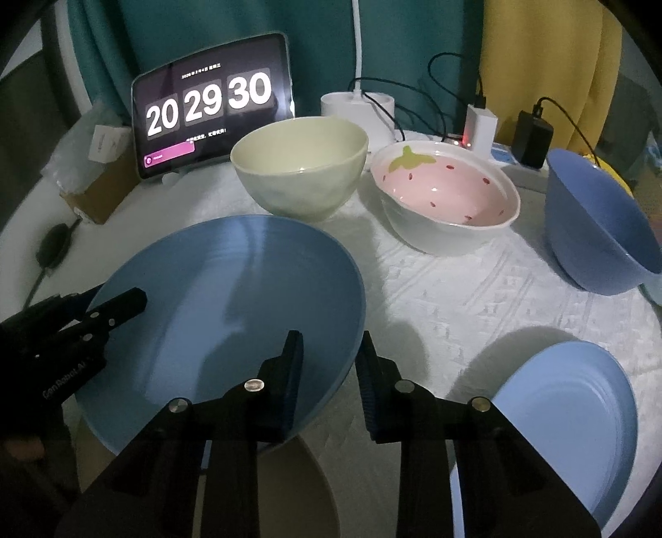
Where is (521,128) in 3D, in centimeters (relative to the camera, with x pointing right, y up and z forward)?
(24.3, 17.8, 21.3)

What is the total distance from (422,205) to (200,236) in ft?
0.664

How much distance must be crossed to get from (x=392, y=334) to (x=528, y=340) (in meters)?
0.108

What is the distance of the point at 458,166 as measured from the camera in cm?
20.3

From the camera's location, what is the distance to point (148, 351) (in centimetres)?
14.3

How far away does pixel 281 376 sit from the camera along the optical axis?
0.280ft

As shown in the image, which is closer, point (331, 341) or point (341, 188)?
point (331, 341)

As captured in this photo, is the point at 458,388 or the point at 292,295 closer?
the point at 458,388

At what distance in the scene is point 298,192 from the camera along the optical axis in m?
0.178

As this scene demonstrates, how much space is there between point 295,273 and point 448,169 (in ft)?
0.560

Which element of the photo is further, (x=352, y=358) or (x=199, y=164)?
(x=199, y=164)

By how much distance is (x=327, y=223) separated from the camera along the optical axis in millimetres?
224

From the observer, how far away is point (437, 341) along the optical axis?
15.2cm

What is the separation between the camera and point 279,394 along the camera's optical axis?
0.249ft

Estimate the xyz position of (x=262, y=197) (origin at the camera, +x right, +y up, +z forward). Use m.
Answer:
(-0.052, 0.058, 0.193)

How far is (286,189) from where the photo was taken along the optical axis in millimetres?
175

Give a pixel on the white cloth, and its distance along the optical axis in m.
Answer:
(455,298), 0.169 m

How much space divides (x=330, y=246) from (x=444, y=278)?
9.0 cm
